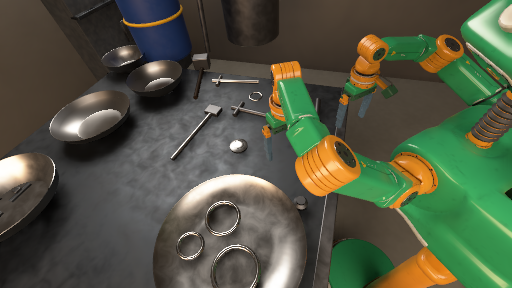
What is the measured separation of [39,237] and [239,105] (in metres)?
0.955

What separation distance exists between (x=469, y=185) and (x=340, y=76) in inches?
96.86

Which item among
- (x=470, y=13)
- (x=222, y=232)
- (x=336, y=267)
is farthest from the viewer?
(x=470, y=13)

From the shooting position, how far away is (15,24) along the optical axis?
1.774 meters

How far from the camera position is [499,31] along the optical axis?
301 millimetres

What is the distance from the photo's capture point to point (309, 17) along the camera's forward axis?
2.345 meters

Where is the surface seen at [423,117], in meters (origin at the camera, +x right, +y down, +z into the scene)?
(1.552, -0.245, 2.113)

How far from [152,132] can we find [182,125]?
0.150 meters

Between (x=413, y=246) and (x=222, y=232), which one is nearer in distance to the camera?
(x=222, y=232)

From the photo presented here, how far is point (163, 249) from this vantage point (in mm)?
734

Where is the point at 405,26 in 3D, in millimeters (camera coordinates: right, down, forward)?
(1403, -1103, 2142)

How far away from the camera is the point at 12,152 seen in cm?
113.0

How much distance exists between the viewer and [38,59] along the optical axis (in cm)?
195.3

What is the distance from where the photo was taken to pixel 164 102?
4.246ft

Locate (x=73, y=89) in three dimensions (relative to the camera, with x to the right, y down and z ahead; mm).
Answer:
(-1812, -541, 2266)

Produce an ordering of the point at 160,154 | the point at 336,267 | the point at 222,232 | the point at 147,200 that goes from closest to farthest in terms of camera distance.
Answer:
the point at 222,232
the point at 147,200
the point at 160,154
the point at 336,267

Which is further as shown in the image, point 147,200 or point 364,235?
point 364,235

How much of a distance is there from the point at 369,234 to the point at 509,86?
1.405 meters

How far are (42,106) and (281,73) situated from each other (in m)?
2.554

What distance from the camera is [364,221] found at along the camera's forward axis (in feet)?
5.064

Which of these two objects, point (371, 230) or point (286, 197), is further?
point (371, 230)

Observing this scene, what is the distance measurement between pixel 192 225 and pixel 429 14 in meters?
2.574

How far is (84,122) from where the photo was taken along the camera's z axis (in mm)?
1227
